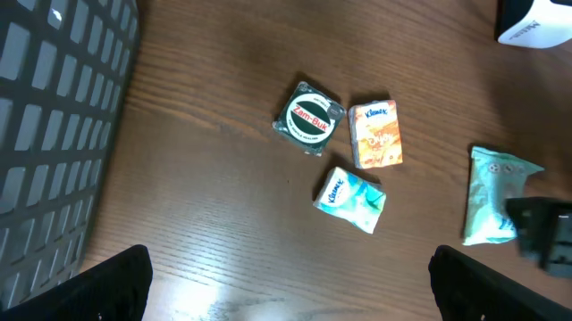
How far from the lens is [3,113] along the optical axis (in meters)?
0.139

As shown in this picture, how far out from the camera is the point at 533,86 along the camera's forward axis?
390mm

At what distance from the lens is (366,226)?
32.9 centimetres

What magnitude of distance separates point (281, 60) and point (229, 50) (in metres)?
0.061

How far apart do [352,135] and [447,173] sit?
0.143 meters

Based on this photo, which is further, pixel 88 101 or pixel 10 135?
pixel 88 101

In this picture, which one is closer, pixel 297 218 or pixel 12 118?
pixel 12 118

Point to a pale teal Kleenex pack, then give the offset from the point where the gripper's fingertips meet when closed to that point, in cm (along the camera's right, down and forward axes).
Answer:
(351, 200), offset (7.1, 1.0, 22.7)

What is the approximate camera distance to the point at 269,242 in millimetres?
344

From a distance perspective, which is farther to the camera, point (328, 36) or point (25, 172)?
point (328, 36)

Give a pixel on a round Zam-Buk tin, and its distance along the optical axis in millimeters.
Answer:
[307, 118], 324 millimeters

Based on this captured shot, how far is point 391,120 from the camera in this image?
1.087ft

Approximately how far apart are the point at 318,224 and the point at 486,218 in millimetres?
210

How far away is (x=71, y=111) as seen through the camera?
0.202 m

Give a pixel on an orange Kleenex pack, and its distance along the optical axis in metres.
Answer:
(375,134), 0.329 metres

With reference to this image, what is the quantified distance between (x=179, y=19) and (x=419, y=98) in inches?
12.00

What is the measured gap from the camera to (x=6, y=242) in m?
0.165

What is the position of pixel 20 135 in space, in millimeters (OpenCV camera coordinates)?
(-144, -14, 154)

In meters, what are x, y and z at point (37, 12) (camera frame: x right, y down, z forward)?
(-0.126, -0.075, 0.145)

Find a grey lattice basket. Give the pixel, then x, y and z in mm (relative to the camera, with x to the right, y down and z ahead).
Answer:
(54, 116), at (-148, -28, 181)

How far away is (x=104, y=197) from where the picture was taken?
0.318 meters
